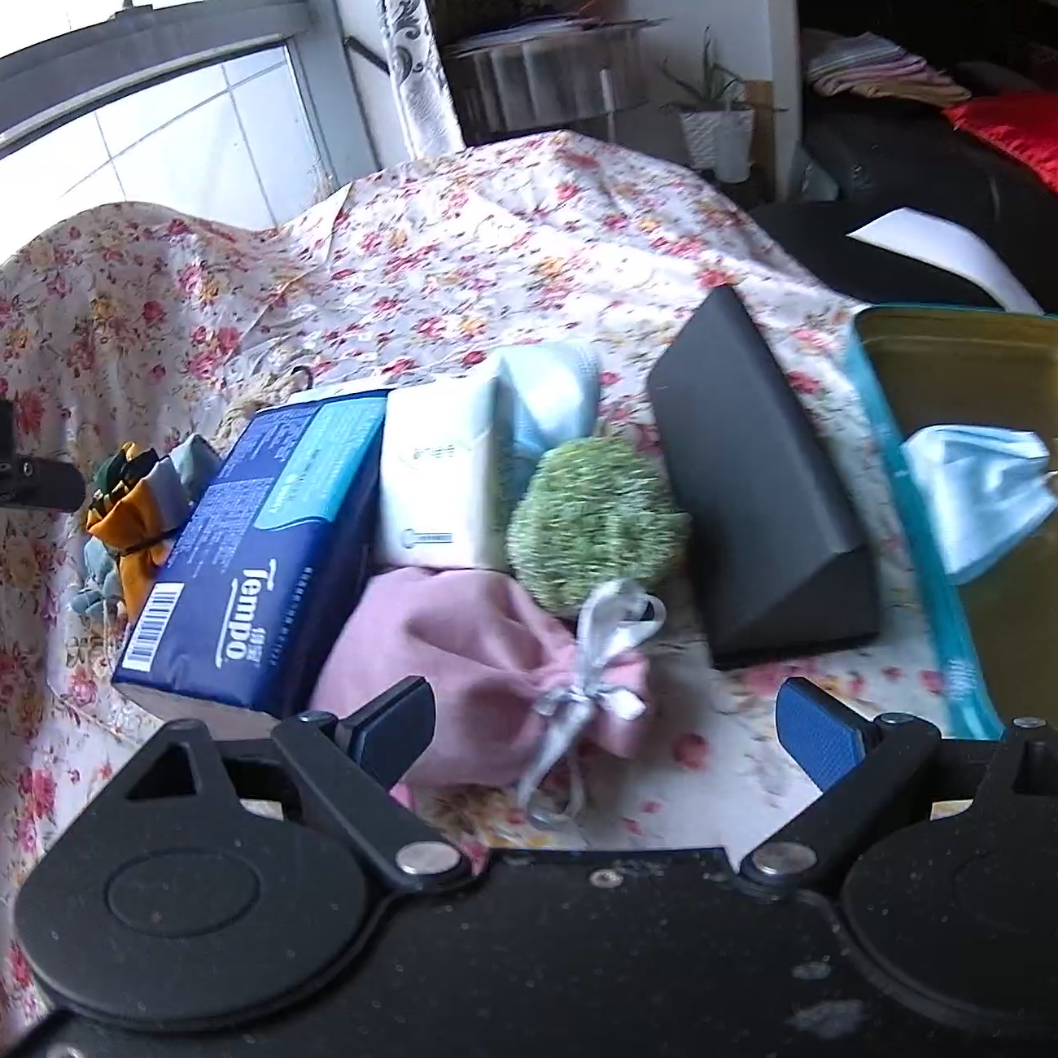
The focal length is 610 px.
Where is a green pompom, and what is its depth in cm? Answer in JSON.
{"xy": [596, 516], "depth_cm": 19.5}
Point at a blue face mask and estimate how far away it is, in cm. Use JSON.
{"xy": [981, 479], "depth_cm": 21.7}
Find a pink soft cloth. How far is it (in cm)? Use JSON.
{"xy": [469, 630], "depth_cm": 17.5}
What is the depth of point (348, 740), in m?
0.09
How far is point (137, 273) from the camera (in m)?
0.35
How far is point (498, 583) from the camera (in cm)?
19.7
